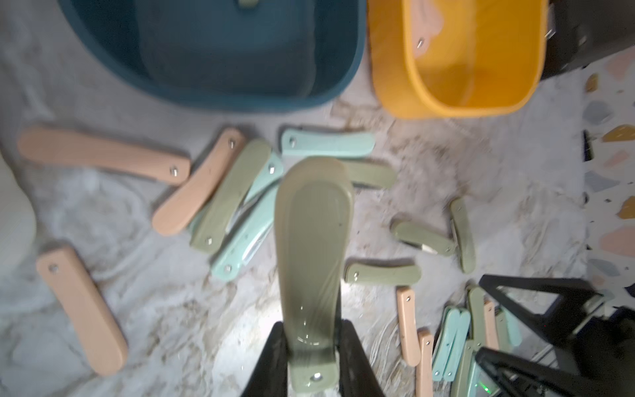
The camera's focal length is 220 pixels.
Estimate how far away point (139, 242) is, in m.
0.177
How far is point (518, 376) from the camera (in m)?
0.151
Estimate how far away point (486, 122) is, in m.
0.287
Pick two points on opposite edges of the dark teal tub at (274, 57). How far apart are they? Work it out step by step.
Actual size ≈ 14.6 cm
Edges: (95, 55), (361, 55)
Apparent size = 361 - 95 = 266 px
